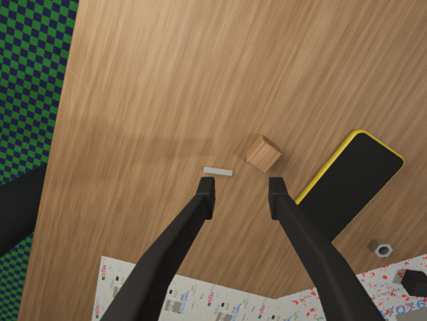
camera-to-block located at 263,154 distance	25.5 centimeters
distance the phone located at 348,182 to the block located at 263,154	11.1 centimeters
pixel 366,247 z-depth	31.4 centimeters
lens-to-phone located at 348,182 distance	27.7 centimeters
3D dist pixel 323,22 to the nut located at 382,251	28.4 centimeters
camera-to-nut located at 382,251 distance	30.9 centimeters
